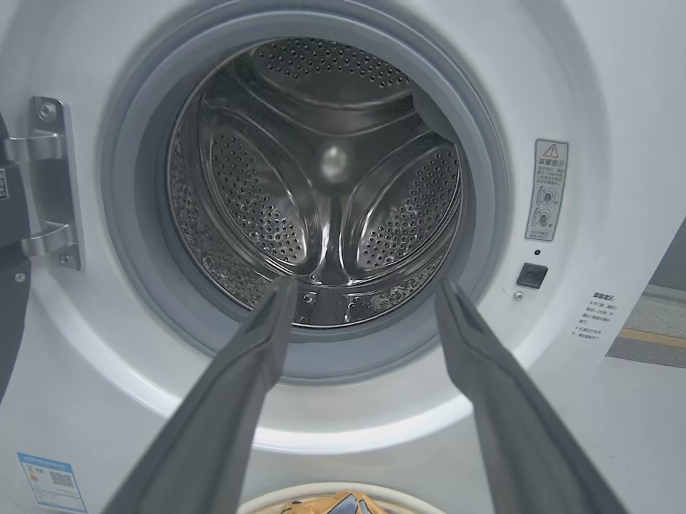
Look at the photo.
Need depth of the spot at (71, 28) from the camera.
235 mm
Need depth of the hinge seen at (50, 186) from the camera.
283 mm
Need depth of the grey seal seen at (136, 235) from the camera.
311 mm
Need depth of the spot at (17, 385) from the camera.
384 mm
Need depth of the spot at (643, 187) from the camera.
244 mm
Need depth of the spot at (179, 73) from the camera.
245 mm
